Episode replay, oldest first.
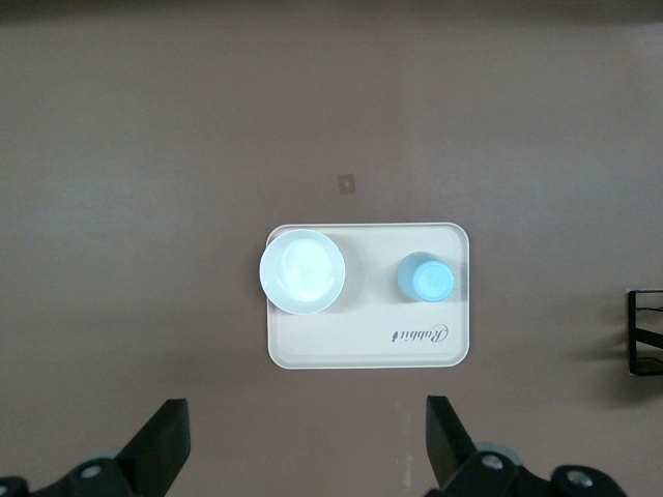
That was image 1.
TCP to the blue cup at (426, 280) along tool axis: 36.7cm
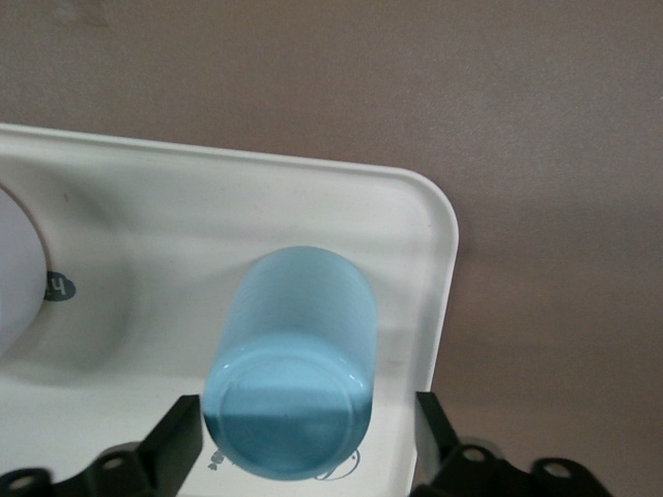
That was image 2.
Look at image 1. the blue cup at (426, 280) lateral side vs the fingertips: right
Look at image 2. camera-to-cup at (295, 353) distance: 12.6cm
